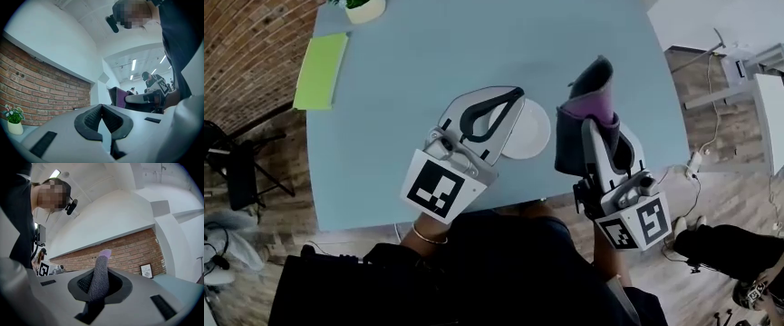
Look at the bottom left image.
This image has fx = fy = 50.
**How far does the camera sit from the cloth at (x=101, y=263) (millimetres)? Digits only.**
90

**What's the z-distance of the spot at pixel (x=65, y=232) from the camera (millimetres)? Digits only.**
1705

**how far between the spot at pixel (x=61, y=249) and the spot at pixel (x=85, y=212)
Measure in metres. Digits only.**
1.537

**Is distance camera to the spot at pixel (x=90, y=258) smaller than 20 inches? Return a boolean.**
false

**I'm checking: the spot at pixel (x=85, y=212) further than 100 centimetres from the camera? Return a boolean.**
true

